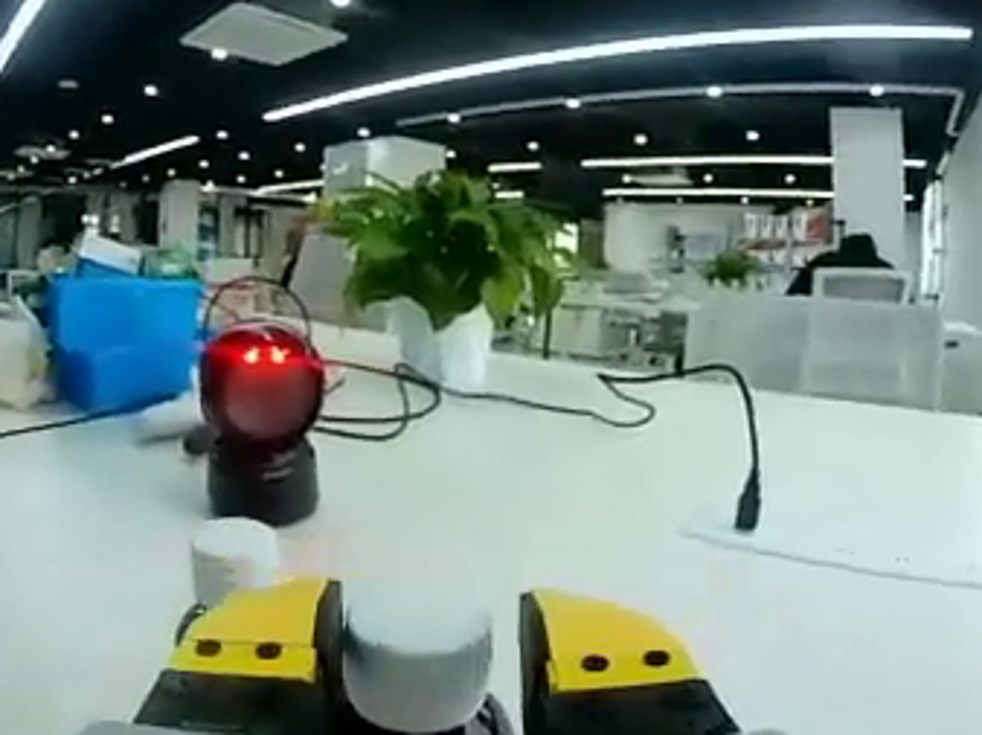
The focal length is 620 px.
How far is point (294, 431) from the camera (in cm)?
38.9
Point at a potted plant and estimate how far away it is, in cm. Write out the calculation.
Location: (445, 248)
Opposite edges: (366, 186), (507, 316)
Span in pixels = √((507 − 366)² + (316 − 186)²) = 192 px
Physical span ≈ 26.9 cm
Distance from the camera = focal length × physical span ÷ span in pixels = 620 × 26.9 ÷ 192 = 86.9 cm
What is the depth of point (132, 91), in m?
5.075
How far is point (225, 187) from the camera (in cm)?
543.4
